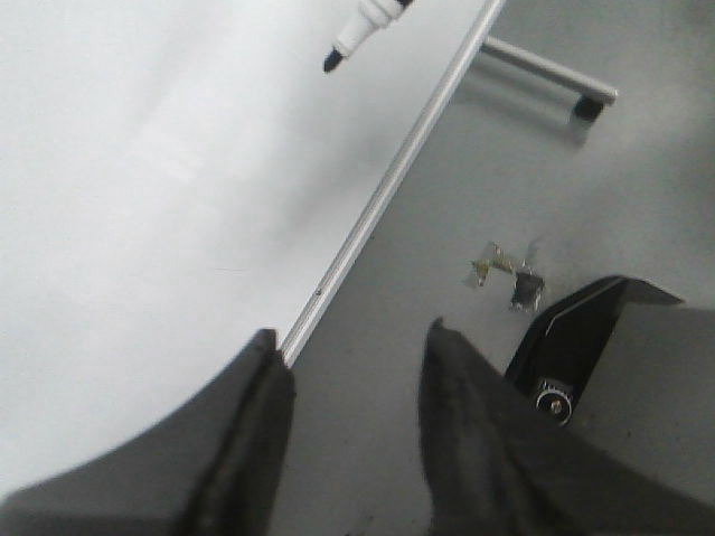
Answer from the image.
> Next: depth of pixel [379, 45] minus depth of pixel [46, 146]. (in centimetres)
The gap is 11.3 cm.
> Distance from camera to pixel [451, 130]: does it exceed 90 cm? (Y/N)
Y
> As seen in the photo, which lies farther from the camera: pixel [147, 80] or pixel [595, 436]?
Pixel [595, 436], it's more distant.
> In the actual world, pixel [595, 436] is how far from pixel [311, 376]? (in centimetres)
The distance is about 51.4 cm.
